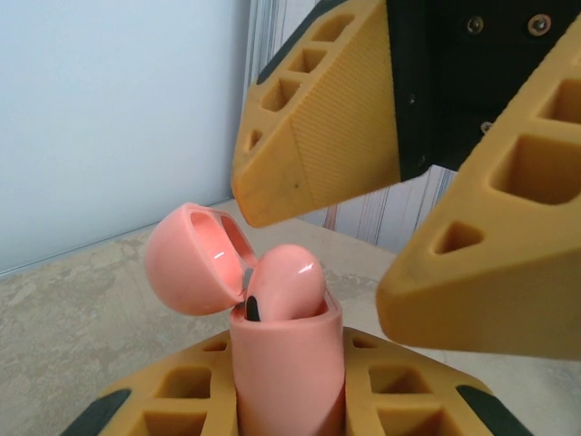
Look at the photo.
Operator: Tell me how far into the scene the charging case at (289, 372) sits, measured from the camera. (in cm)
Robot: 5.6
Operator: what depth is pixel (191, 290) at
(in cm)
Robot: 6.3
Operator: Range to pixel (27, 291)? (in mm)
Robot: 463
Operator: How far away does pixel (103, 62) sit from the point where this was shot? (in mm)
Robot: 603
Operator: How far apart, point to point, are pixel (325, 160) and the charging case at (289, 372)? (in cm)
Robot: 5.9
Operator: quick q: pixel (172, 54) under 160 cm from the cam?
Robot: Yes
